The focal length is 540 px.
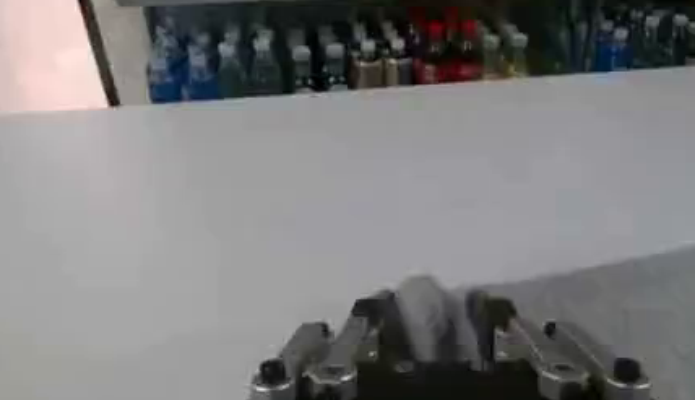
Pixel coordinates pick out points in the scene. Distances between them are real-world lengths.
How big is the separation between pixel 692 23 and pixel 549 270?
133.1 cm

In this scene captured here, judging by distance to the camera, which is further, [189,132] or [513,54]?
[513,54]

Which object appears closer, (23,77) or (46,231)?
(46,231)

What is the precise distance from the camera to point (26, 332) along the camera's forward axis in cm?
23.7

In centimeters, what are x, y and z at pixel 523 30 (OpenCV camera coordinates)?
(43.0, -41.4, 125.7)

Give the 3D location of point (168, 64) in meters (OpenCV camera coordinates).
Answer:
(-0.372, -0.285, 1.152)

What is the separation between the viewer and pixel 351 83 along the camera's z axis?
1223 millimetres

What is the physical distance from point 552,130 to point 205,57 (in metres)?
0.93

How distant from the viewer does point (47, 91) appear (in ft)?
5.69

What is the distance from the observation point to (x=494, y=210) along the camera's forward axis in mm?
291

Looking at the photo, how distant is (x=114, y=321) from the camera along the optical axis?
0.788ft

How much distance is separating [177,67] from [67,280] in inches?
38.85

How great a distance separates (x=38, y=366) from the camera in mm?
223

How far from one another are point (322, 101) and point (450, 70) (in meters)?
0.86

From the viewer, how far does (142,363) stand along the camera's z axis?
22.0 cm

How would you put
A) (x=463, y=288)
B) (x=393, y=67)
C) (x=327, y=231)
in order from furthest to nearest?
(x=393, y=67) → (x=327, y=231) → (x=463, y=288)

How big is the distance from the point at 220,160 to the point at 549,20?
1.02 meters

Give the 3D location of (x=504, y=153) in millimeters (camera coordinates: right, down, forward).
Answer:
(103, -30, 342)

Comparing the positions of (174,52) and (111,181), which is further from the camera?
(174,52)

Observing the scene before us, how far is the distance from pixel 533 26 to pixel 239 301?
3.860 feet

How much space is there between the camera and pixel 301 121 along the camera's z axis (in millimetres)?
390

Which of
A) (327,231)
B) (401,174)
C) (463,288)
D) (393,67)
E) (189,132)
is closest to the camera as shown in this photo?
(463,288)

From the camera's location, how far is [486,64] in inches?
47.60
